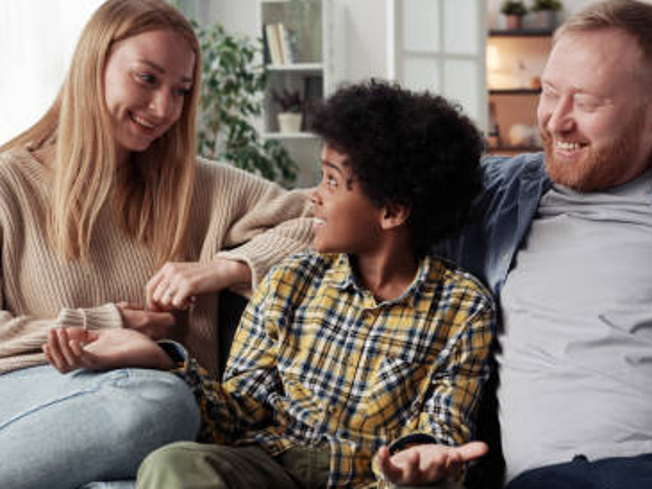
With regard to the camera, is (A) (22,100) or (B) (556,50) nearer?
(B) (556,50)

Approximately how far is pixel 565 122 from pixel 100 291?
0.88 metres

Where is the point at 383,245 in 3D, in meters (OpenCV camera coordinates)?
(0.10, 0.00, 1.40)

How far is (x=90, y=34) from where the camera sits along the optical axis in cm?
159

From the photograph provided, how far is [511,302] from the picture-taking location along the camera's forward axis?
4.59 ft

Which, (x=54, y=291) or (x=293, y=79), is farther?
(x=293, y=79)

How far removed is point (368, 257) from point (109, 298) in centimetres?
49

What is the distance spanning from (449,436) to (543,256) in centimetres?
38

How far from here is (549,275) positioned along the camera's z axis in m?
1.38

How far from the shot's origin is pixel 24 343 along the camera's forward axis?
4.66ft

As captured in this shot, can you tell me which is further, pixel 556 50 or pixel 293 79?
pixel 293 79

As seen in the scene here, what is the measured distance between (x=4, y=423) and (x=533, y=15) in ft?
18.5

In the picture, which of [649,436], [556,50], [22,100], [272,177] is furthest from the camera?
[272,177]

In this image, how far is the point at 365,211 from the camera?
138 cm

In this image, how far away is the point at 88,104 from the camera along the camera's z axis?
5.19ft

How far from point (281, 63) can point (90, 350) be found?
11.9 feet

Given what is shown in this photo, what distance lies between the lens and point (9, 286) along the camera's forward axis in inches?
60.7

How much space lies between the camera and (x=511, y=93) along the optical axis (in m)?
6.36

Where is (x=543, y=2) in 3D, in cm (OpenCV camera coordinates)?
(159, -176, 609)

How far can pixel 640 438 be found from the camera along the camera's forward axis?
120cm

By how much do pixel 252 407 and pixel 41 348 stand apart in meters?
0.36

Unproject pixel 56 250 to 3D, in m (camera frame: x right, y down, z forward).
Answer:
(-0.48, 0.01, 1.55)

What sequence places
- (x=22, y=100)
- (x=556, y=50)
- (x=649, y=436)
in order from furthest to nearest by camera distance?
(x=22, y=100), (x=556, y=50), (x=649, y=436)
